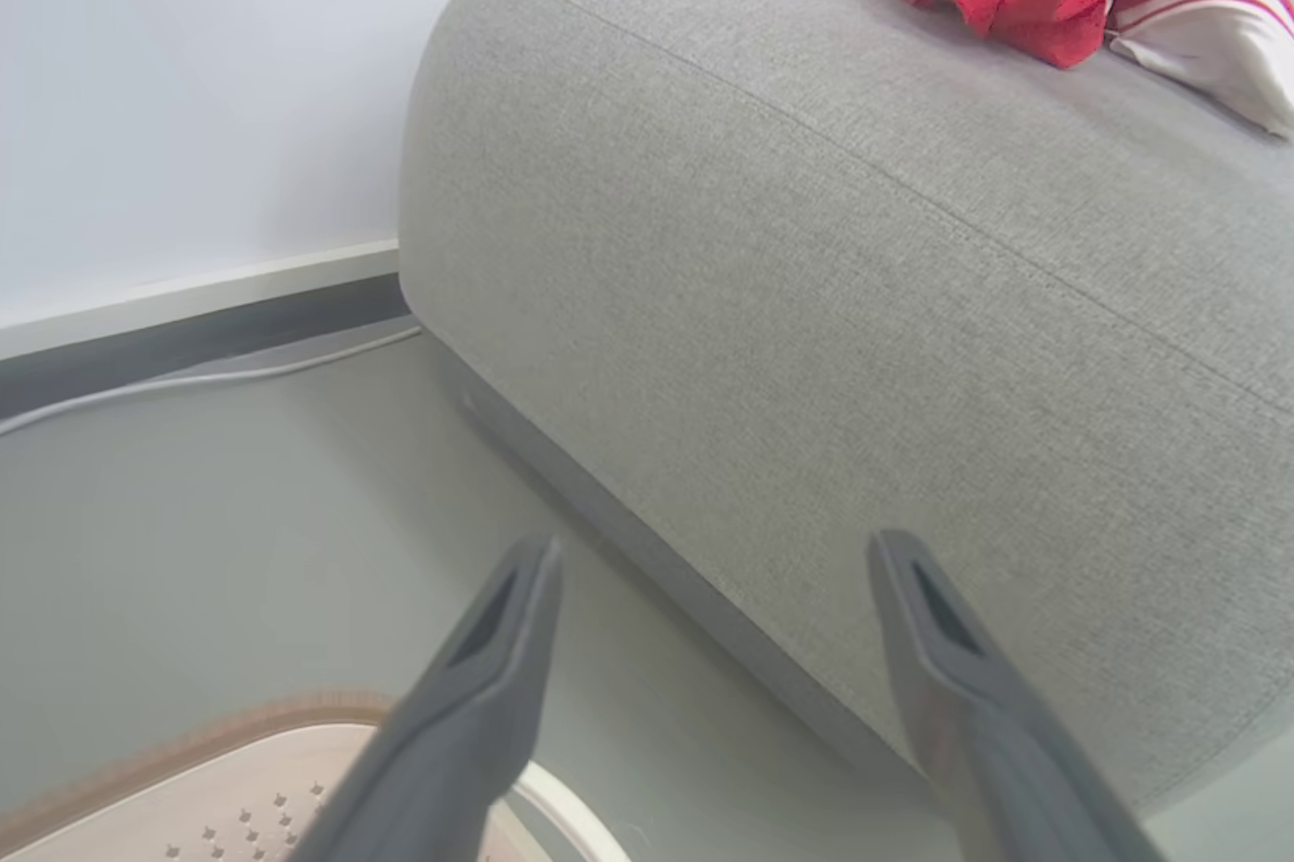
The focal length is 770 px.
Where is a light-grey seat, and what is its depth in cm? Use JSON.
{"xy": [851, 274], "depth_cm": 30.1}
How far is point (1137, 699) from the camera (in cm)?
28.9
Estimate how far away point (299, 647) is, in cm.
43.5
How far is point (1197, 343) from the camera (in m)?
0.261
